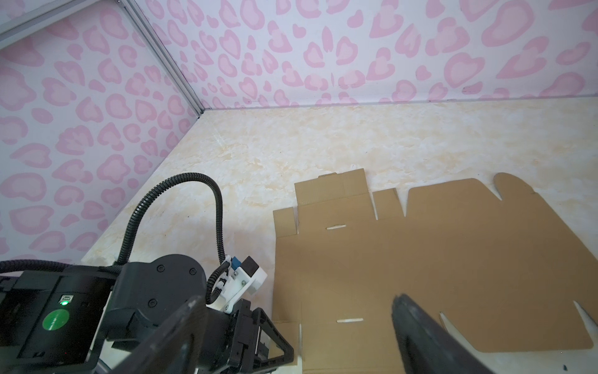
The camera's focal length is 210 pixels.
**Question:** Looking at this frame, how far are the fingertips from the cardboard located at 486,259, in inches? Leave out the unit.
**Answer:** 14.0

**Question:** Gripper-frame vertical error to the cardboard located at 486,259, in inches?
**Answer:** 5.5 down

